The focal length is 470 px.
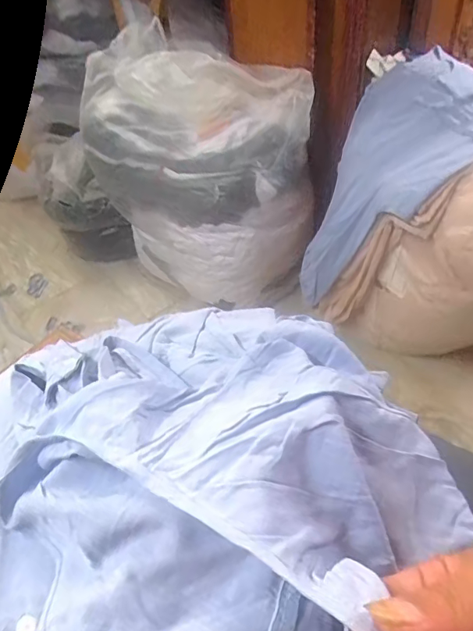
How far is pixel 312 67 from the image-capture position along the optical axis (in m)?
1.056

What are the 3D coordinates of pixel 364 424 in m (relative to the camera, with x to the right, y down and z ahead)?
(0.079, 0.068, 0.291)

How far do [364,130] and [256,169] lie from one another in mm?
254

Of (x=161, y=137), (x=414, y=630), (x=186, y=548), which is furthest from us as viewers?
(x=161, y=137)

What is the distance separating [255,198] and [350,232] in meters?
0.235

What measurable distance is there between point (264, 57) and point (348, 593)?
48.79 inches

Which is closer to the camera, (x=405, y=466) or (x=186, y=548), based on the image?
(x=186, y=548)

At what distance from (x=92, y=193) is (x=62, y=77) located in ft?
1.543

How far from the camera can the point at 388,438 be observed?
11.53 inches

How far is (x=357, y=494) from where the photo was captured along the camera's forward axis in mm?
260

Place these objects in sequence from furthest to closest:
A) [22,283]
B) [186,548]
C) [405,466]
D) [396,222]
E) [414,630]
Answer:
[22,283] → [396,222] → [405,466] → [186,548] → [414,630]

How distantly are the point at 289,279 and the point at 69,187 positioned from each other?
68.7 cm

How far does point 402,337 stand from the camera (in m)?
1.143

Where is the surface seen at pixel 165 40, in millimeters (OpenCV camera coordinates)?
(-172, -666, 1137)

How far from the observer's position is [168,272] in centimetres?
136.2

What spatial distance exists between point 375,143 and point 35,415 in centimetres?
93.0

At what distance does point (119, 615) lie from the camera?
0.235m

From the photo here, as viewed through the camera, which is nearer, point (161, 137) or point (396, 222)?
point (396, 222)

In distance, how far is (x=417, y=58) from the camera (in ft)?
3.409

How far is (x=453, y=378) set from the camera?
114.5 cm

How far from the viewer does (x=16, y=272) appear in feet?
5.112

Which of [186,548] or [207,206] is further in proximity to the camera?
[207,206]

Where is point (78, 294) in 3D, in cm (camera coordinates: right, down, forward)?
(-50.1, -6.8, 148.5)
